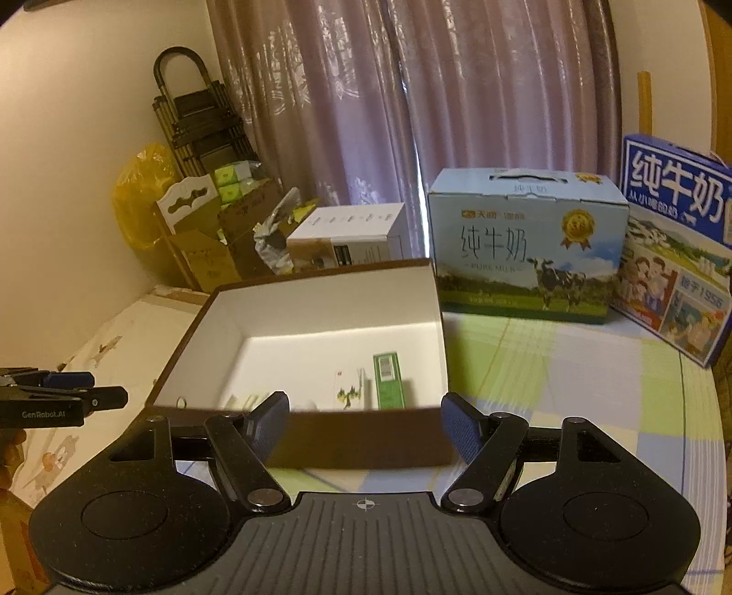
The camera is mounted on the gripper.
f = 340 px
Range to the green carton at [389, 380]?
From where the picture was taken, the green carton at [389, 380] is about 0.38 metres away.

Compute the depth of point [253, 39] in camera coordinates.
Point [253, 39] appears at a camera distance of 1.26 metres.

Please verify whether the lens is less than 0.6 metres from point [255, 167]. True or false?
False

